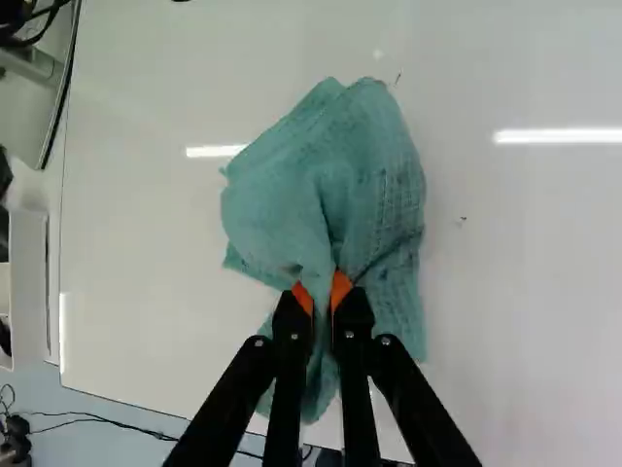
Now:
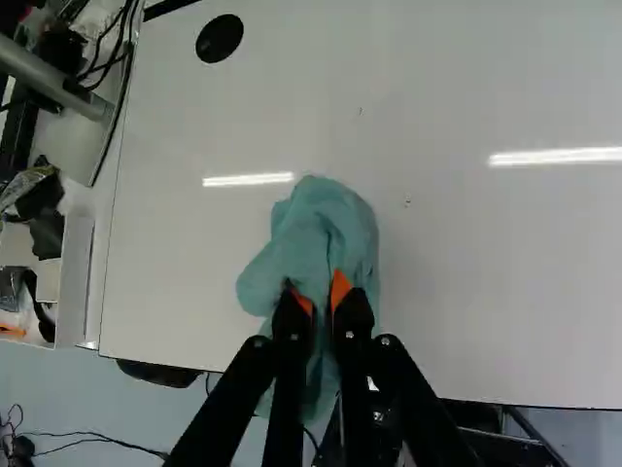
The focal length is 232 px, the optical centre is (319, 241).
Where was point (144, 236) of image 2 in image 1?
[101, 243]
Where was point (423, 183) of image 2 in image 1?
[488, 189]
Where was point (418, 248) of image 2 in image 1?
[476, 282]
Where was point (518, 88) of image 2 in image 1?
out of view
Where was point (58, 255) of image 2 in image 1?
[6, 259]
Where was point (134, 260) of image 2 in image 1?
[92, 273]
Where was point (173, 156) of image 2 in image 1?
[133, 133]
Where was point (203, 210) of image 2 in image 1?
[177, 212]
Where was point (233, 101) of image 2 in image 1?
[213, 56]
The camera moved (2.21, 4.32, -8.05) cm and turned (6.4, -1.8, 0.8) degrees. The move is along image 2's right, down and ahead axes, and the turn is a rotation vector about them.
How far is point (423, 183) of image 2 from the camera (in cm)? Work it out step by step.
In image 1: (488, 189)
Lens distortion: small
Corrected for the turn = (488, 189) rotated by (-6.4, 1.8, -0.8) degrees = (495, 212)
Shift in x = 495 - 423 = 72 px
Pixels from centre = 495 - 319 = 176 px
Depth = (focal length × move right - pixels from centre × move ahead) / shift = (232 × 2.21 - 176 × (-8.05)) / 72 = (512.72 - (-1416.8)) / 72 = 1929.52 / 72 = 26.8 cm
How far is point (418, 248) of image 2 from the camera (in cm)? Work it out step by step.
In image 1: (476, 282)
Lens distortion: small
Corrected for the turn = (476, 282) rotated by (-6.4, 1.8, -0.8) degrees = (492, 308)
Shift in x = 492 - 418 = 74 px
Pixels from centre = 492 - 319 = 173 px
Depth = (focal length × move right - pixels from centre × move ahead) / shift = (232 × 2.21 - 173 × (-8.05)) / 74 = (512.72 - (-1392.65)) / 74 = 1905.37 / 74 = 25.7 cm
